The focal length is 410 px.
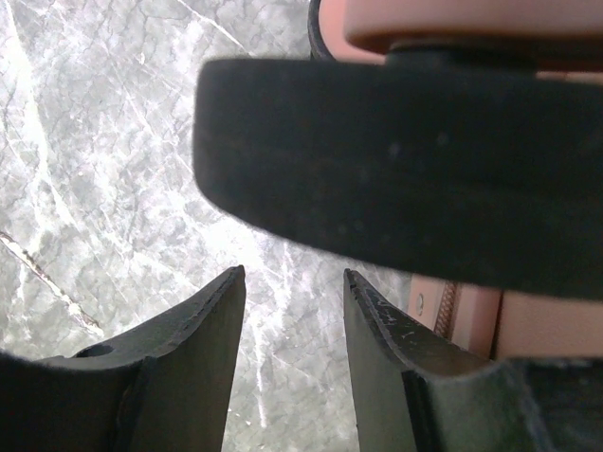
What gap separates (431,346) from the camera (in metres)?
0.079

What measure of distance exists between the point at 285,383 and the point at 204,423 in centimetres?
17.5

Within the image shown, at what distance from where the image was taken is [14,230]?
9.58 inches

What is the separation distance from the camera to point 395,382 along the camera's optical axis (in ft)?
0.203

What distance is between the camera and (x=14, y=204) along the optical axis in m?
0.239

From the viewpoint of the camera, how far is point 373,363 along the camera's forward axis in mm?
83

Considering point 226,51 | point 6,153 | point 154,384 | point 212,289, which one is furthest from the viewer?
point 6,153

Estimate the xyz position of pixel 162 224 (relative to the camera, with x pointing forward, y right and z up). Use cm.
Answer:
(23.5, -7.9, 0.1)

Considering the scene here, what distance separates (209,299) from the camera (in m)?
0.108

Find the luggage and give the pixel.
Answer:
(573,330)

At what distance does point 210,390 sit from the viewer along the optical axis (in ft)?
0.319

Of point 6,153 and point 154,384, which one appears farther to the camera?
point 6,153

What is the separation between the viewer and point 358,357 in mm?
105

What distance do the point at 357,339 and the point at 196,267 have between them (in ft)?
0.503

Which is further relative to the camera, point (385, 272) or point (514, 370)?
point (385, 272)

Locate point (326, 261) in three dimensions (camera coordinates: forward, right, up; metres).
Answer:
(0.233, 0.015, -0.020)

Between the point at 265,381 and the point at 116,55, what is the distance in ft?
0.676

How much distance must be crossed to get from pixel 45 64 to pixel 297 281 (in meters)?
0.178
